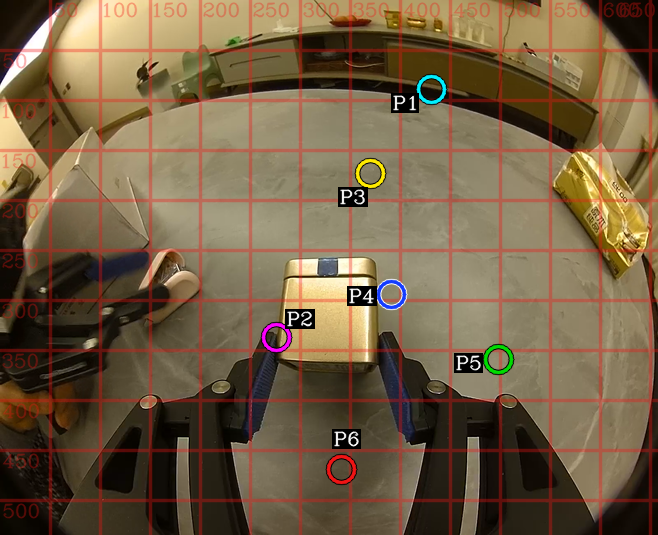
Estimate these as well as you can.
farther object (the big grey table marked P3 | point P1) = point P1
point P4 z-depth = 0.164 m
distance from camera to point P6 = 0.115 m
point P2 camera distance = 0.116 m
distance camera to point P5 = 0.131 m
